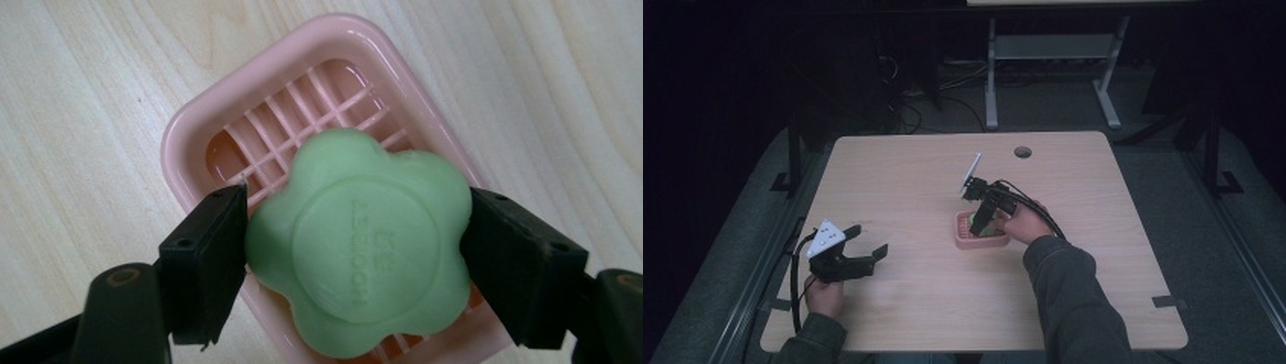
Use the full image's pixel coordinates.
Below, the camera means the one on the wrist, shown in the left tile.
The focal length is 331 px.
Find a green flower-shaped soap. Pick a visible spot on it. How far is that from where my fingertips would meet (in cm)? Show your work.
Where the fingertips would meet: pixel (347, 200), depth ≈ 11.2 cm
Green flower-shaped soap: pixel (363, 245), depth ≈ 7.1 cm
Forward = object depth - fingertip depth = 7.1 - 11.2 = -4.1 cm
Right of the fingertips ≈ 0.0 cm
Down from the fingertips ≈ 0.7 cm
Straight-line distance = √(forward² + right² + down²) = √((-4.1)² + 0.0² + 0.7²) = 4.2 cm
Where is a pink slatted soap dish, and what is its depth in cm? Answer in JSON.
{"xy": [228, 107], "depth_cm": 10.7}
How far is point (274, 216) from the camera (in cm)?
7.5
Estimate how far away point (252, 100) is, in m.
0.110
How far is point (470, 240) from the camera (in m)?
0.083
